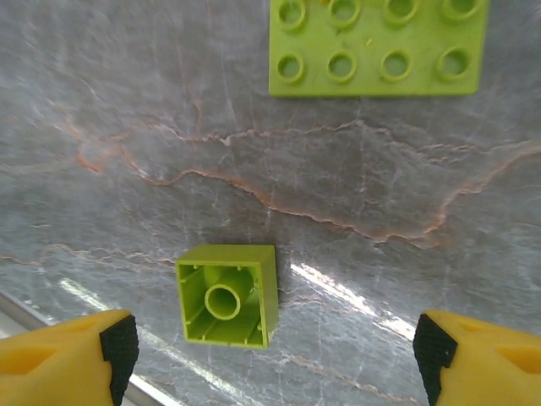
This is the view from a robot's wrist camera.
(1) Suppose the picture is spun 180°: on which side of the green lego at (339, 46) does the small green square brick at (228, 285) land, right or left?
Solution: right
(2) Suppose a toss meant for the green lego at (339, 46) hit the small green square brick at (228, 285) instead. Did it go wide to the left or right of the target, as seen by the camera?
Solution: left
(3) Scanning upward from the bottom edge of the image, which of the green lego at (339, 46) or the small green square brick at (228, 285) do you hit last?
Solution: the green lego
